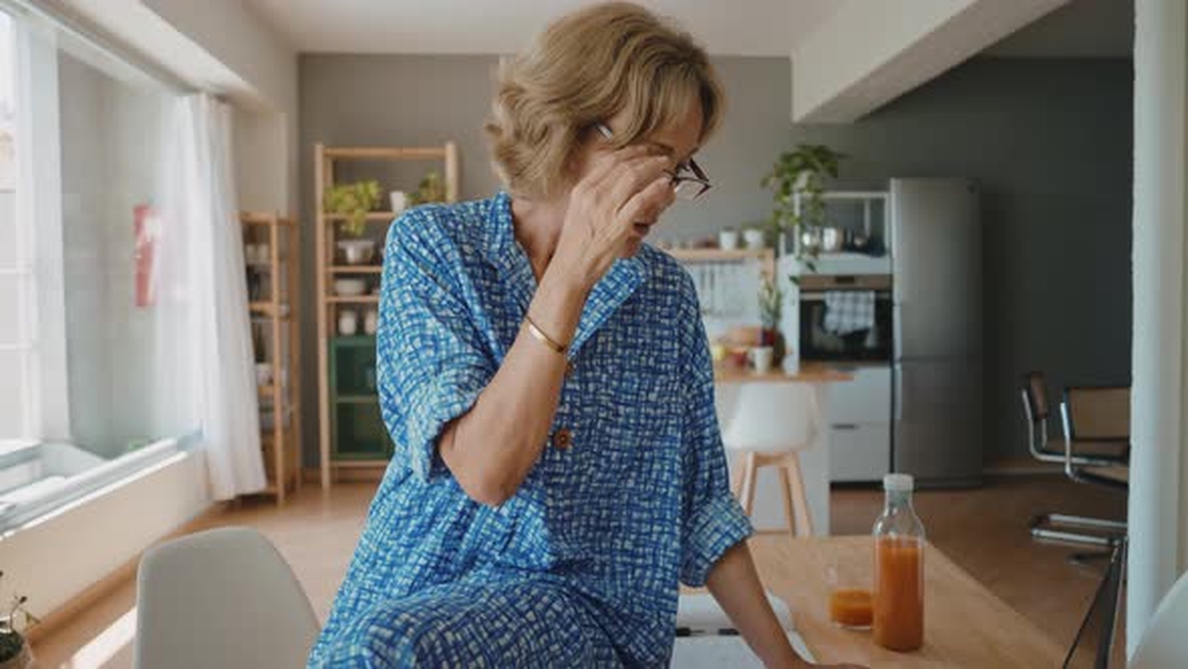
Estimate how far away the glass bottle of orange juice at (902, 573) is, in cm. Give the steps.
Edges: (899, 473), (899, 652)
True span ≈ 23.8 cm
Apparent span = 652 - 473 = 179 px
Focal length ≈ 1000 px
Depth = focal length · true span / apparent span = 1000 · 23.8 / 179 = 133.0 cm
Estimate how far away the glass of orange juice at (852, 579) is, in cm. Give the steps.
Edges: (855, 546), (853, 629)
True span ≈ 12.3 cm
Apparent span = √((855 - 853)² + (629 - 546)²) = 83 px
Depth = focal length · true span / apparent span = 1000 · 12.3 / 83 = 148.2 cm
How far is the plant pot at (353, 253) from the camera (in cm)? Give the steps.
Edges: (338, 246), (374, 246)
True span ≈ 21.9 cm
Apparent span = 374 - 338 = 36 px
Depth = focal length · true span / apparent span = 1000 · 21.9 / 36 = 608.3 cm
